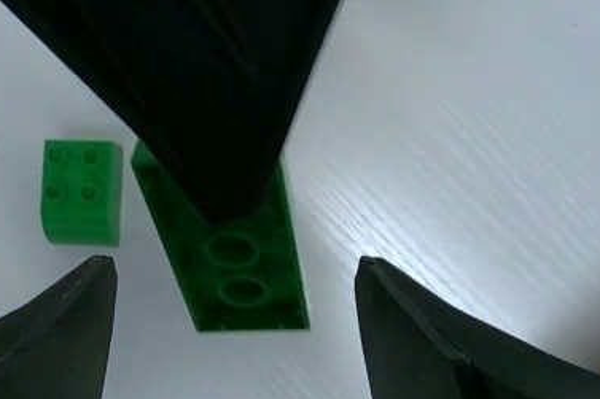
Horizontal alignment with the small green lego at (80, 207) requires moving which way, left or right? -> Left
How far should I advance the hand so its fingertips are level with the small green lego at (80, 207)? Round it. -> 9 centimetres
